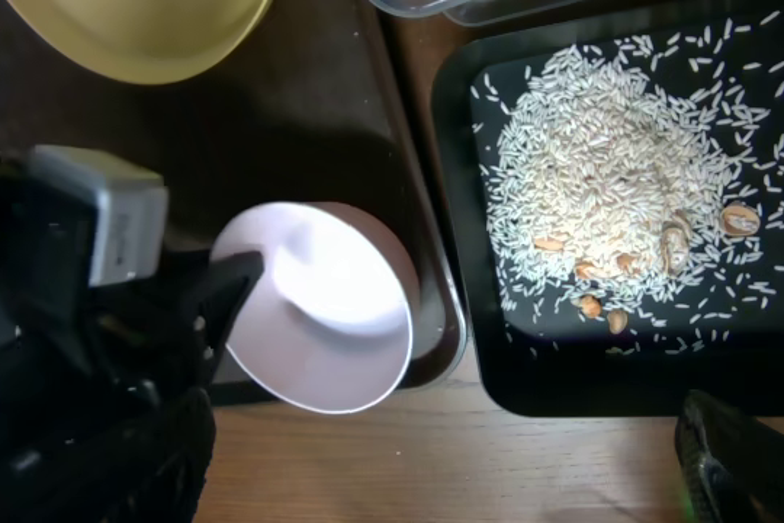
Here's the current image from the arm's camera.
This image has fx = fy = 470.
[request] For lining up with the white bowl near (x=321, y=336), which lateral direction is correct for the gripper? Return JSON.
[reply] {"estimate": "left"}
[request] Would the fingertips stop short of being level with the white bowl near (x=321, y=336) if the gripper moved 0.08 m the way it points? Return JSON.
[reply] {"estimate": true}
